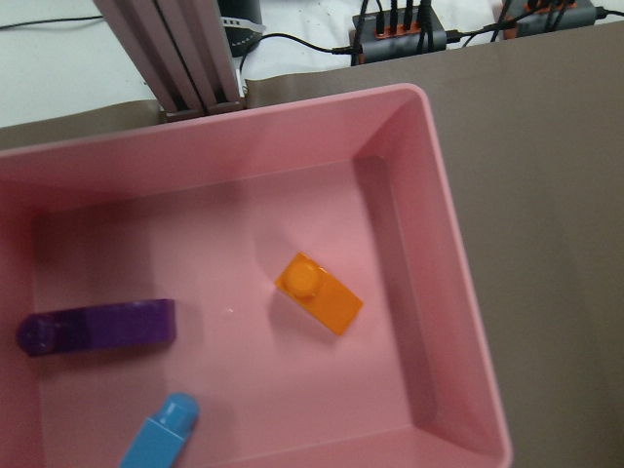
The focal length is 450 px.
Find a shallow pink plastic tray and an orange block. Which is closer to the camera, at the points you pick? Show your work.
Shallow pink plastic tray: at (191, 212), depth ≈ 37.9 cm
Orange block: at (310, 287), depth ≈ 31.0 cm
Comparison: 31.0 < 37.9
Closer: orange block
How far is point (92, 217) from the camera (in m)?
0.377
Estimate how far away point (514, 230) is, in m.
0.379
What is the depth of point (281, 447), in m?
0.343
